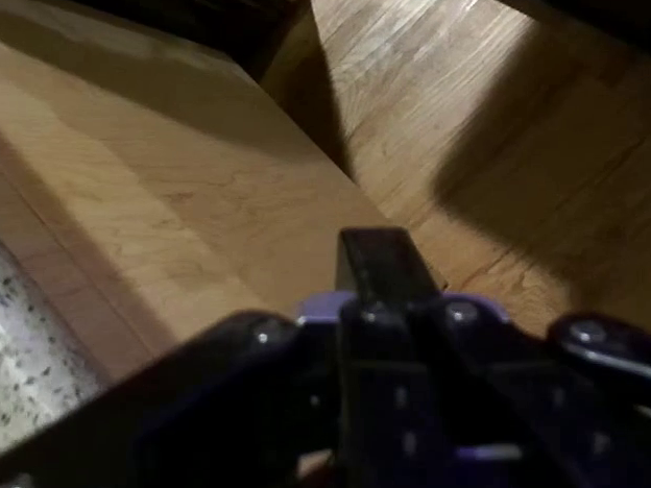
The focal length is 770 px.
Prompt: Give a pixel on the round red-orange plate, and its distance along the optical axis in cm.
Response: I can't see the round red-orange plate here.

Prompt: At which pixel can you see a wood floor, and how far away, in cm?
Response: (413, 77), 101.0 cm

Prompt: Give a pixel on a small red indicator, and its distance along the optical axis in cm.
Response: I can't see the small red indicator here.

